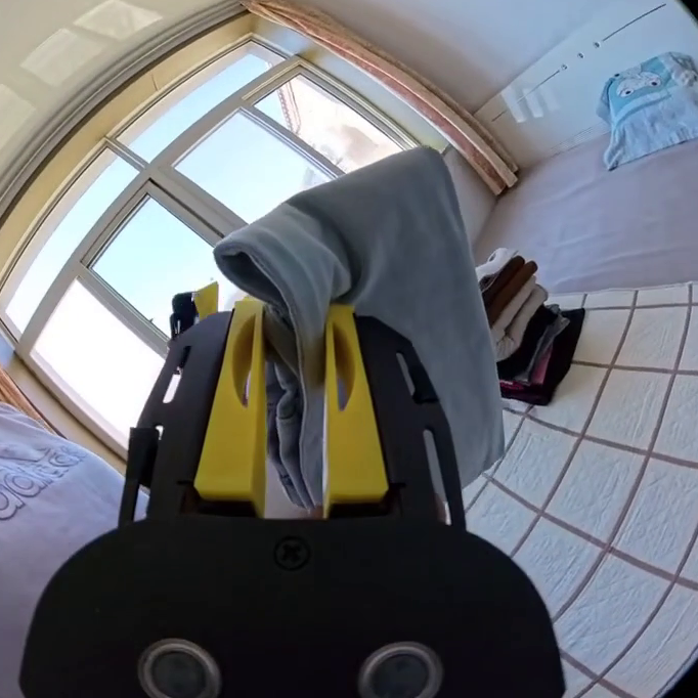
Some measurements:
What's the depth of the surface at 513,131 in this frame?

1.88 m

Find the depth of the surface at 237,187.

1.84 m

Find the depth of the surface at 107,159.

1.41 m

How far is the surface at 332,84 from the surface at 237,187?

1.57 m

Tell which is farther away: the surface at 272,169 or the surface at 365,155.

the surface at 365,155

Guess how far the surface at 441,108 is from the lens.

1.81 m

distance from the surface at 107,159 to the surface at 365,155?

2.28 m

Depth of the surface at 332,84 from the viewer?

2.07 m

